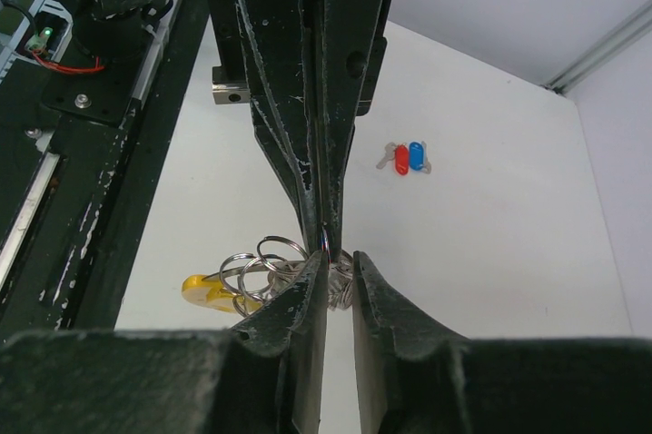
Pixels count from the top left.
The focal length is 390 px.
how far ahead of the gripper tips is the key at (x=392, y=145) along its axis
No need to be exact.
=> 34cm
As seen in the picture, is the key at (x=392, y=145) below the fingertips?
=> No
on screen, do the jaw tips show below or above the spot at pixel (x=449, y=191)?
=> Below
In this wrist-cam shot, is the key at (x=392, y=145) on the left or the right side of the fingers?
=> Right
